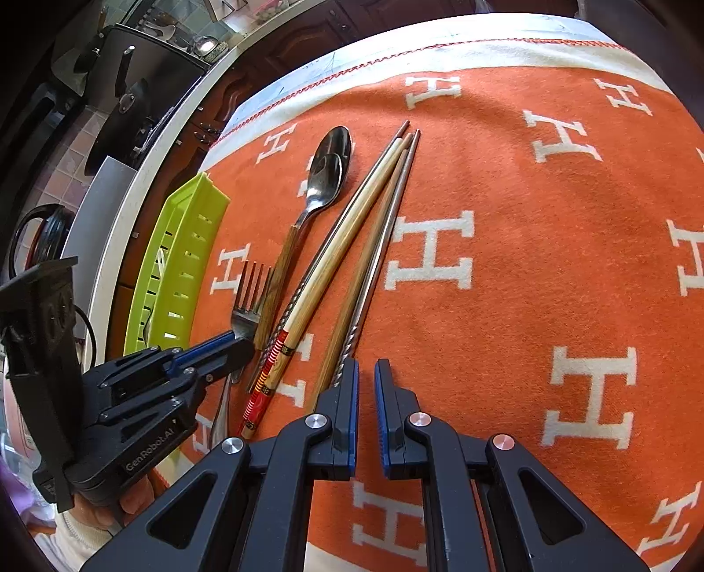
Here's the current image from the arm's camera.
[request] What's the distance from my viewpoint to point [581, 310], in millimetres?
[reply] 87 millimetres.
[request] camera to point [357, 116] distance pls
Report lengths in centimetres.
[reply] 18 centimetres.
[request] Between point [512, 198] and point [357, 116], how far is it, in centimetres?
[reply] 15 centimetres.
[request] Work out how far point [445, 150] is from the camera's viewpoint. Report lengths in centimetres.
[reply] 14 centimetres.
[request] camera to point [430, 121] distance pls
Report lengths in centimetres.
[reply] 15 centimetres.
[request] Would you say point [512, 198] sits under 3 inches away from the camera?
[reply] No.
